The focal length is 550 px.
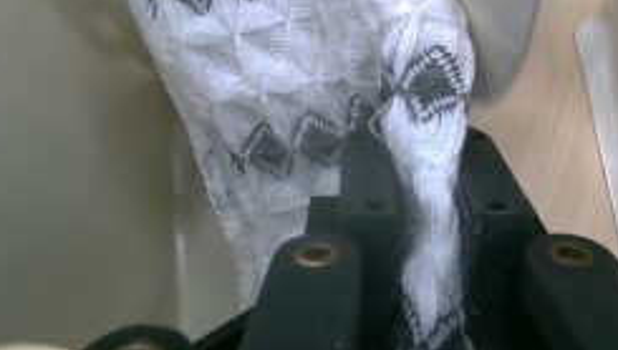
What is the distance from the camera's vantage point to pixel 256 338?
59mm

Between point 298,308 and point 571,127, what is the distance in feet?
0.516

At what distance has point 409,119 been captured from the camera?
86 millimetres

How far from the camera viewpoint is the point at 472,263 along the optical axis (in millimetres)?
76

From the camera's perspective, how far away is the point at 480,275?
7.6cm

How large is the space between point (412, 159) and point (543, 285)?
0.096ft

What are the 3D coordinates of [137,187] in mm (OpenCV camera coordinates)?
(-58, 4, 194)

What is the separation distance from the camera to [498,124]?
190 millimetres

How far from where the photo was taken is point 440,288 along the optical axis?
80 millimetres

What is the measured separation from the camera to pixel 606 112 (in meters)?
0.184

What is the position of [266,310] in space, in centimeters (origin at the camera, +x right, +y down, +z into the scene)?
(-0.5, 1.5, 6.3)

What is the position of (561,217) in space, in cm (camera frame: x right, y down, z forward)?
(8.2, 1.4, 17.2)

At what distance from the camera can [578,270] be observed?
0.066 meters

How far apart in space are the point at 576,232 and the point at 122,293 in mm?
146

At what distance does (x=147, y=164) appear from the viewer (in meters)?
0.198

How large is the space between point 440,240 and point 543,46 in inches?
5.95
